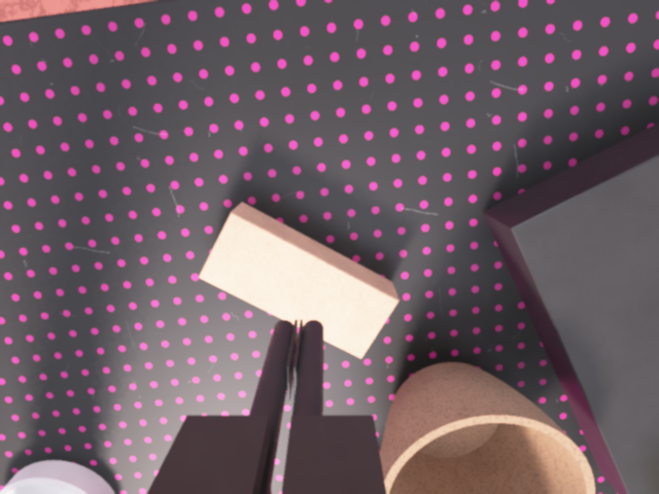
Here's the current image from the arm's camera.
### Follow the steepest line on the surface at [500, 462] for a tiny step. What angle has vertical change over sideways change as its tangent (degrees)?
Approximately 73 deg

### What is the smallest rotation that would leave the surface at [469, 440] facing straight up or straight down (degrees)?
Approximately 0 deg

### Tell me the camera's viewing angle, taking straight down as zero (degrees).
Approximately 16 deg

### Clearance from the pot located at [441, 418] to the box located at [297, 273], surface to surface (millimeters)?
Approximately 40 mm

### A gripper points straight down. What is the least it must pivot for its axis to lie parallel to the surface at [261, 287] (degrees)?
Approximately 90 deg

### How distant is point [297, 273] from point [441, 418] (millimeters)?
Approximately 113 mm

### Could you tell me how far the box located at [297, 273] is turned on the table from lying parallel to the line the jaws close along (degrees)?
Approximately 29 deg

